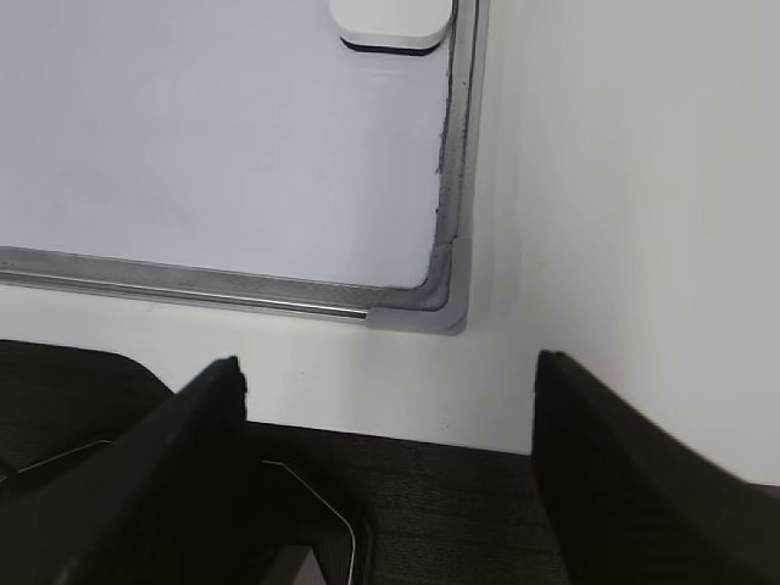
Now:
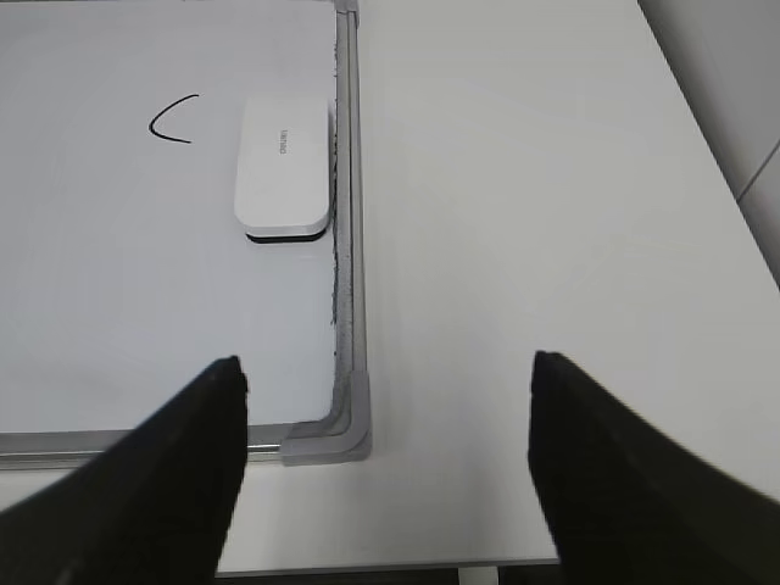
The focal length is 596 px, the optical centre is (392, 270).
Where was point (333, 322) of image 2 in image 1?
[438, 170]
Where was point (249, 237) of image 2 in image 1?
[343, 41]
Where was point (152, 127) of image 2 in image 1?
out of view
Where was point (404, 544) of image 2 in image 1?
[488, 429]
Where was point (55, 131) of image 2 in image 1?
out of view
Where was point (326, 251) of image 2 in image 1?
[438, 71]
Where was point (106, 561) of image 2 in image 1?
on the gripper
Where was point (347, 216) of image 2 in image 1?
[471, 24]
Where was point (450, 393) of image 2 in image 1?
[564, 273]
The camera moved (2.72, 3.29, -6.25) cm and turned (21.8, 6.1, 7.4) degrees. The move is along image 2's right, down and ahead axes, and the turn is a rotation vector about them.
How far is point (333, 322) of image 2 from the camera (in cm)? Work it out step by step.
In image 1: (438, 170)
Lens distortion: small
With the camera's turn undone = (438, 170) rotated by (-21.8, -6.1, -7.4) degrees = (376, 398)
Parallax in y = 398 - 322 = 76 px
Pixels from centre = 398 - 270 = 128 px
Depth = (focal length * move down - pixels from centre * move ahead) / parallax = (596 * 3.29 - 128 * (-6.25)) / 76 = (1960.84 - (-800)) / 76 = 2760.84 / 76 = 36.3 cm
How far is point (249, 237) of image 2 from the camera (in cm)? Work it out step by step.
In image 1: (343, 41)
Lens distortion: small
With the camera's turn undone = (343, 41) rotated by (-21.8, -6.1, -7.4) degrees = (270, 288)
Parallax in y = 288 - 237 = 51 px
Pixels from centre = 288 - 270 = 18 px
Depth = (focal length * move down - pixels from centre * move ahead) / parallax = (596 * 3.29 - 18 * (-6.25)) / 51 = (1960.84 - (-112.5)) / 51 = 2073.34 / 51 = 40.7 cm
